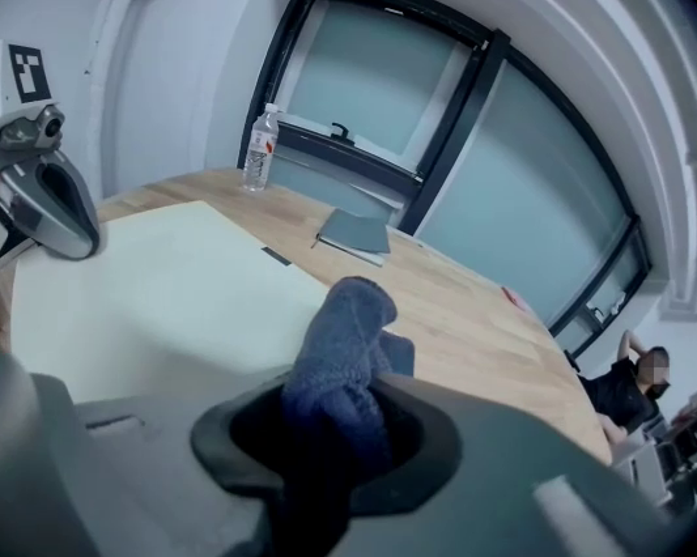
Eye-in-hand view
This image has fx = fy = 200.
Does the cloth at pixel (341, 352) lie beyond 3.5cm of the camera?
Answer: yes
Depth reading at point (276, 207), in cm?
Answer: 44.4cm
Relative to the camera, is point (175, 386) farther off than the point at pixel (161, 302)?
Answer: no
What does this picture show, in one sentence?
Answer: It shows a wrist-level view of a gripper holding a blue-grey cloth above a wooden table in a room with frosted windows.
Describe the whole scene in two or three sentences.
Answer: A gripper holds a bunched blue-grey cloth over a light wooden table, with another gripper visible at the left. On the table are a large pale sheet, a clear plastic bottle and a grey notebook-like item. Behind it are dark-framed frosted windows, and a person in dark clothing sits at the right with an arm raised to their head.
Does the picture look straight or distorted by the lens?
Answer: Distorted, with a wide-angle fisheye look
